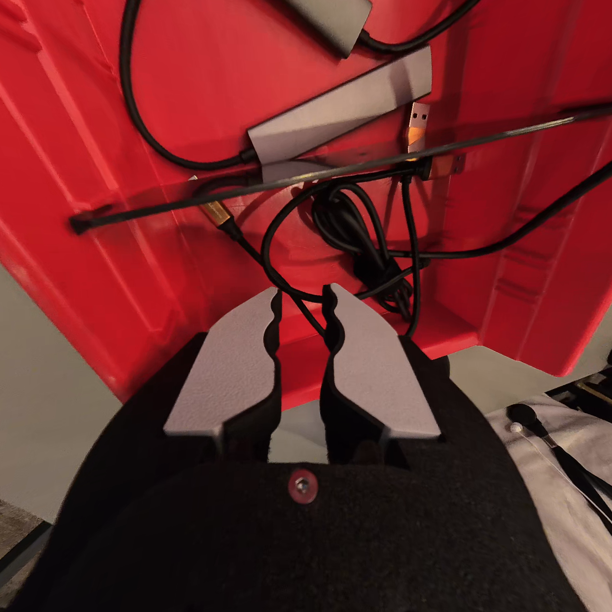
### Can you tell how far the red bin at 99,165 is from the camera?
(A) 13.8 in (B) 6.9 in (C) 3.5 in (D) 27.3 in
(C)

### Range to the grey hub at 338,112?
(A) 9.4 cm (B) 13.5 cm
(B)

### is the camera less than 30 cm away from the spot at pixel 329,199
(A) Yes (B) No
(A)

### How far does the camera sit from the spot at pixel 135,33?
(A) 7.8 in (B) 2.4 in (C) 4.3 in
(C)

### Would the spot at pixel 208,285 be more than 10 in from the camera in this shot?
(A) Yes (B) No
(B)

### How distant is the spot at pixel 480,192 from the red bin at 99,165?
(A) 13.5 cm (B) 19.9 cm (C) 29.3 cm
(B)

